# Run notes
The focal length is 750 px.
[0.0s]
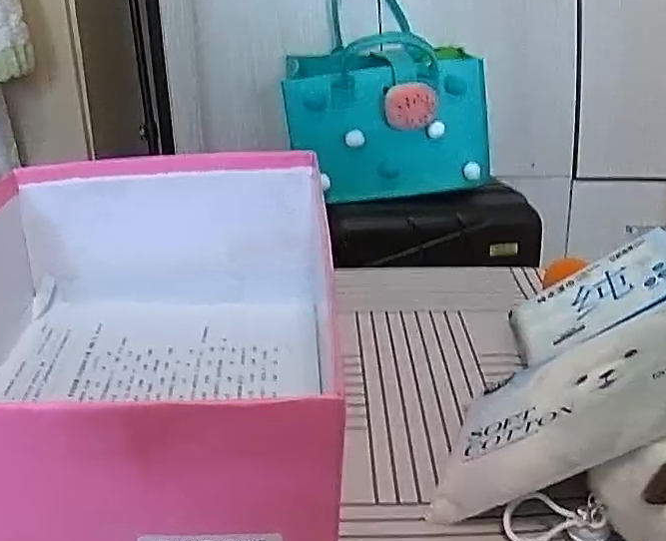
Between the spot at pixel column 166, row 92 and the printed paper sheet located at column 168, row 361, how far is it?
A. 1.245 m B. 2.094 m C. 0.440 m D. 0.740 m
D
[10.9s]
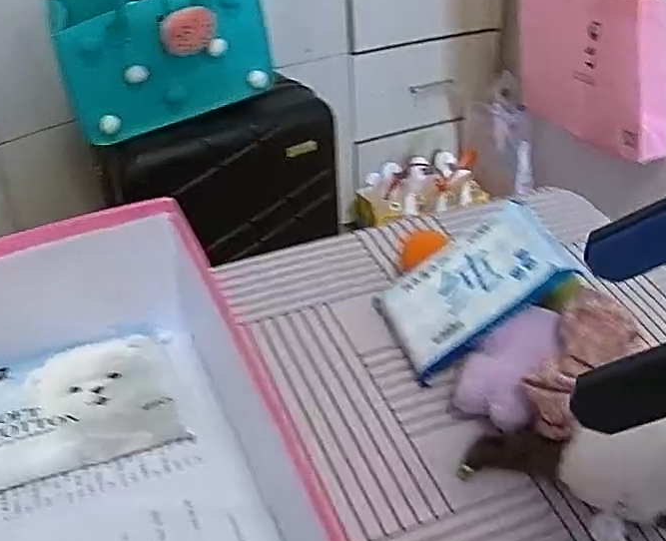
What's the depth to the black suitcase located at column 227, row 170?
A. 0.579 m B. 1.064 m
B
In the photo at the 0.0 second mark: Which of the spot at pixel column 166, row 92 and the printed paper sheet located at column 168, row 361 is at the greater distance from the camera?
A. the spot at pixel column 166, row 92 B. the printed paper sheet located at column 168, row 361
A
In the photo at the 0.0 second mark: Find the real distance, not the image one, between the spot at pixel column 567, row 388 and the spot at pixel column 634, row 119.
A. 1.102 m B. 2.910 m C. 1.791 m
A
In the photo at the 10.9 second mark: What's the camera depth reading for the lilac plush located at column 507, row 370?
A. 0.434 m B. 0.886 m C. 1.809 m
A
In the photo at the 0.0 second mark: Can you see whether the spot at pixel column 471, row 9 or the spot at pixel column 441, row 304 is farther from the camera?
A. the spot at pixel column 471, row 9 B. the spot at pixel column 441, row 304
A
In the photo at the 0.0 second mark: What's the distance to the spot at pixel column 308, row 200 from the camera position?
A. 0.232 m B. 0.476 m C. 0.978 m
B
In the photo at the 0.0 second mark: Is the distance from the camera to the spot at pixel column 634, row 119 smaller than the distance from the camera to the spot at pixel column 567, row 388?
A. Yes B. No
B
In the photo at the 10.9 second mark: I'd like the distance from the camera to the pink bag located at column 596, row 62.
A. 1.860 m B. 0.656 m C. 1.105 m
C
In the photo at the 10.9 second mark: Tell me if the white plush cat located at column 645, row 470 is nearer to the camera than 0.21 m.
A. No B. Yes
A
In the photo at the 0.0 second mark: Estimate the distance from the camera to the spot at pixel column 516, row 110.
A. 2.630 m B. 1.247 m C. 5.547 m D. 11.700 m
B
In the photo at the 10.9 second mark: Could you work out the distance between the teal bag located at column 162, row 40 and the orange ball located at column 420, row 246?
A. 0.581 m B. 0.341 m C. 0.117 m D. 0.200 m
A
